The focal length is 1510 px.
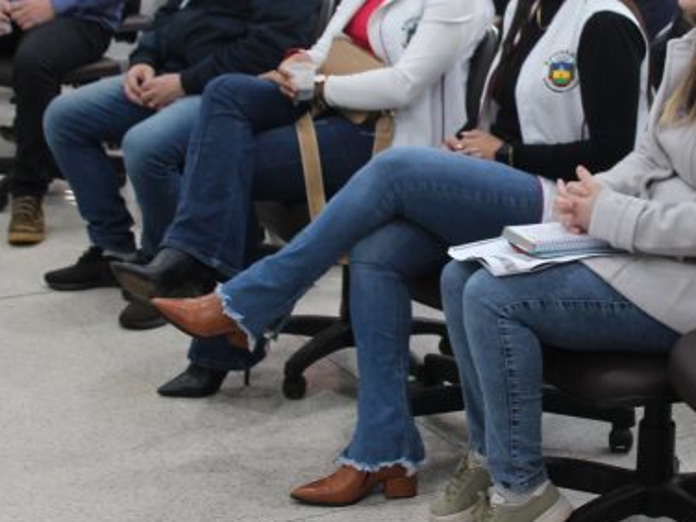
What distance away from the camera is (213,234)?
12.1ft

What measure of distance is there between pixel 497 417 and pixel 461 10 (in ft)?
3.89

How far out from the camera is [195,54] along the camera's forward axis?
4.17m

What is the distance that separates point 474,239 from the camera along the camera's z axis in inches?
117

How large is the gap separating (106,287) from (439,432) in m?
1.38

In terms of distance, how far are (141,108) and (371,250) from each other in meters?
1.51

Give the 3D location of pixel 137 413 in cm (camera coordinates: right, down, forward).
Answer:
(-47, 34, 350)

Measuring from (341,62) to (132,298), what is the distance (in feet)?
3.08

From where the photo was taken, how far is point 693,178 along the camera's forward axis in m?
2.61

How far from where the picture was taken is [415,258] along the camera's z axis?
299 cm

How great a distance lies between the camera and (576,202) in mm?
2631

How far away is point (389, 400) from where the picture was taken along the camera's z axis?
3.01 meters

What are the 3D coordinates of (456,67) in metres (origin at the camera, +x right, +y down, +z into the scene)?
(0.26, -0.46, 3.56)

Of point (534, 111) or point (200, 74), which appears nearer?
point (534, 111)

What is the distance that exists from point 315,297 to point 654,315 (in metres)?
1.88

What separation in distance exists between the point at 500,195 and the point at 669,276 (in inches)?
18.9

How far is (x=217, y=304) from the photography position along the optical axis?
320 centimetres

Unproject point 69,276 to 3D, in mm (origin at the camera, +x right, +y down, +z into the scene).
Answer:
(-791, 42, 4409)

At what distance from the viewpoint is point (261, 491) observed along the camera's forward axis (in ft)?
10.1

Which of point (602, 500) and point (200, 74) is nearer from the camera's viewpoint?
point (602, 500)
